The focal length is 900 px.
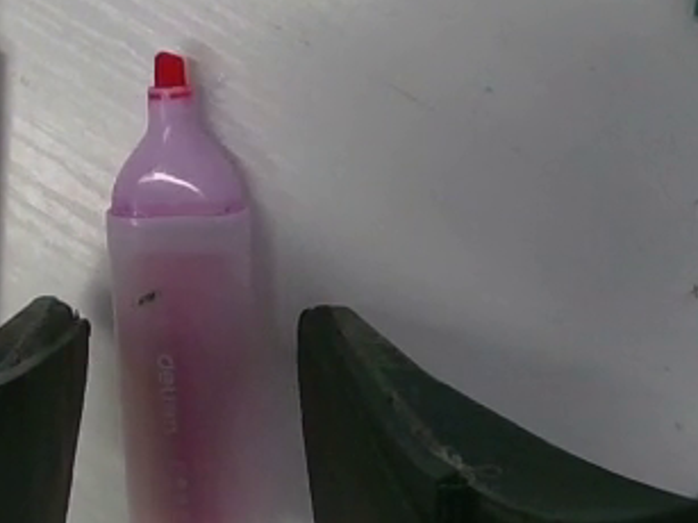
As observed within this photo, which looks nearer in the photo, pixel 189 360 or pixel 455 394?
pixel 455 394

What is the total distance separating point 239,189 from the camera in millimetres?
145

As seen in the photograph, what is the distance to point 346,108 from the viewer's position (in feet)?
0.474

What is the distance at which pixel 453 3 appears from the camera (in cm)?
14.0

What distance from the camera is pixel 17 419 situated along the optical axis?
3.78 inches

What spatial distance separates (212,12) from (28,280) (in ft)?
0.192

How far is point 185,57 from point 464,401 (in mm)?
75

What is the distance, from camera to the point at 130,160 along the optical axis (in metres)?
0.144

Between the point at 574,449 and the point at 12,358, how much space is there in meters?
0.096

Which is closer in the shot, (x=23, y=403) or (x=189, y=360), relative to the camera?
(x=23, y=403)

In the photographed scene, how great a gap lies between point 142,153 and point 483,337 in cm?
6.4

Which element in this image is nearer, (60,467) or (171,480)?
(60,467)

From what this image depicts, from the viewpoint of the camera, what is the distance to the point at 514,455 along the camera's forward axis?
87 millimetres

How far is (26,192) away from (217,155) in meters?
0.037

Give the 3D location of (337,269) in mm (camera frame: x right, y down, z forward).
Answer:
(-2, 1, 152)

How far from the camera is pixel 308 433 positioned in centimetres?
14.0

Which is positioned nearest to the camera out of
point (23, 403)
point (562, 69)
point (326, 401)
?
point (23, 403)

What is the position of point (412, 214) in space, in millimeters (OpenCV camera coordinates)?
(10, -8, 149)

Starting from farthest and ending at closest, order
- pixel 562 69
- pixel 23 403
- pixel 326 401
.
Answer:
pixel 562 69
pixel 326 401
pixel 23 403

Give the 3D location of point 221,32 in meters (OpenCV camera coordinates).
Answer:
(-0.021, -0.037, 0.142)

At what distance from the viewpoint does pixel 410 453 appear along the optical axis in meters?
0.085

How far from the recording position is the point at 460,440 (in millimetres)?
90
